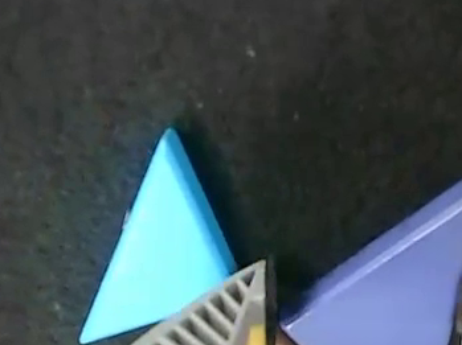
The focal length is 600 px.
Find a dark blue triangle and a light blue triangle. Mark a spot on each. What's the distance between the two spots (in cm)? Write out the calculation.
Dark blue triangle: pixel (392, 323), depth ≈ 12.1 cm
Light blue triangle: pixel (160, 243), depth ≈ 11.0 cm
Difference across the image ≈ 4.7 cm
Depth difference = 12.1 - 11.0 = 1.1 cm
Total distance = sqrt(difference across the image^2 + depth difference^2) = sqrt(4.7^2 + 1.1^2) = 4.8 cm
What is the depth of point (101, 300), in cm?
11.5
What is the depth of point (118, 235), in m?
0.117
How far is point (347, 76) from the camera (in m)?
0.104
